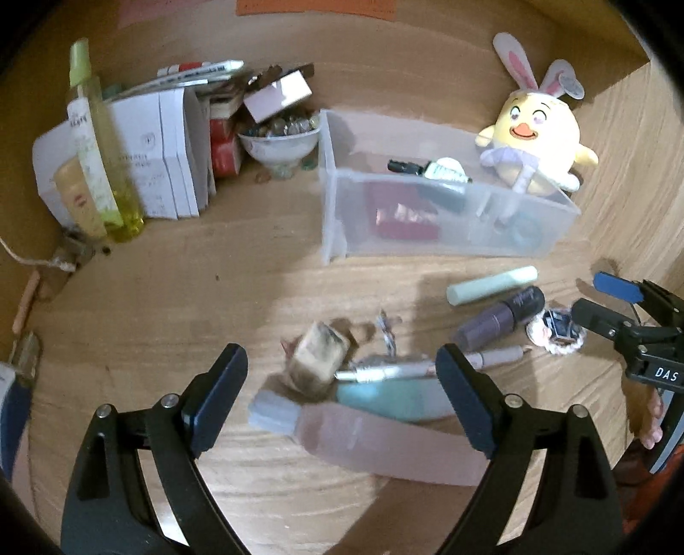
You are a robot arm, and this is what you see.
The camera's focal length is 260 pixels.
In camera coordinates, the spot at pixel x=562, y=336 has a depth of 154 millimetres.
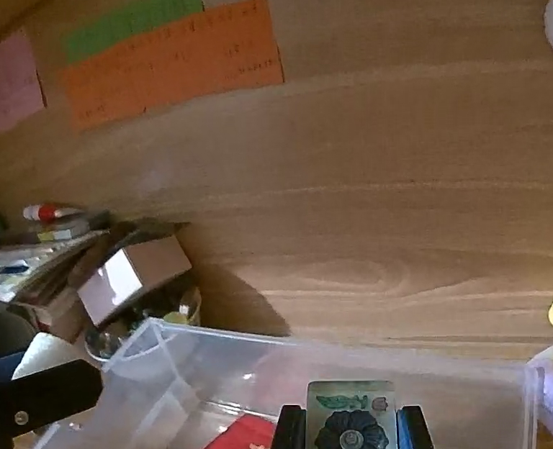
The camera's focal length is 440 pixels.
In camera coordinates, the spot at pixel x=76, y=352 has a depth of 159 millimetres.
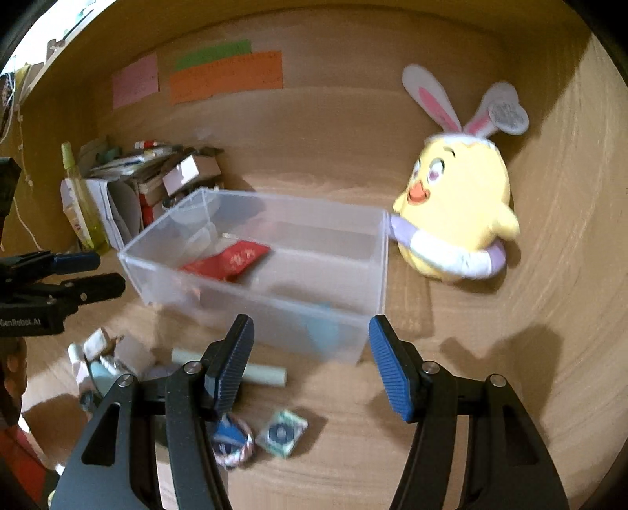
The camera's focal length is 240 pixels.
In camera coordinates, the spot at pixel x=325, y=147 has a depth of 336 millimetres.
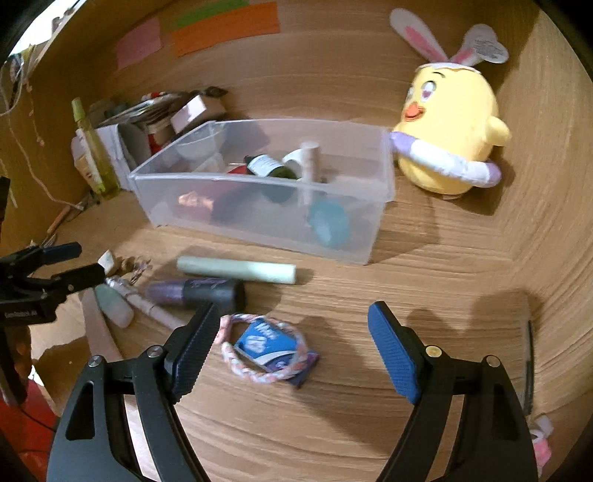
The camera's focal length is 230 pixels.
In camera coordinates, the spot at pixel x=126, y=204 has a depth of 307 millimetres.
